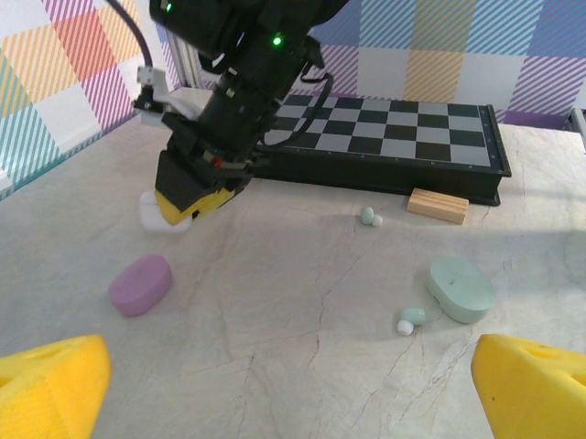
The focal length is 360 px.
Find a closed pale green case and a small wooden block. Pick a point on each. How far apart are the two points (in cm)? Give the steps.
Closed pale green case: pixel (460, 288), depth ≈ 29.3 cm
Small wooden block: pixel (438, 205), depth ≈ 38.9 cm
Difference in the image plane ≈ 7.6 cm
Depth difference = 38.9 - 29.3 = 9.6 cm
Straight-line distance = √(difference in the image plane² + depth difference²) = √(7.6² + 9.6²) = 12.2 cm
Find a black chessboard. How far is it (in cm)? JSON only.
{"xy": [394, 137], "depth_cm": 45.3}
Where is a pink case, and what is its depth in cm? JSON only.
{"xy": [140, 284], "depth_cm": 31.9}
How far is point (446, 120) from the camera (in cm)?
47.8
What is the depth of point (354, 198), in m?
0.432
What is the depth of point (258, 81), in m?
0.284
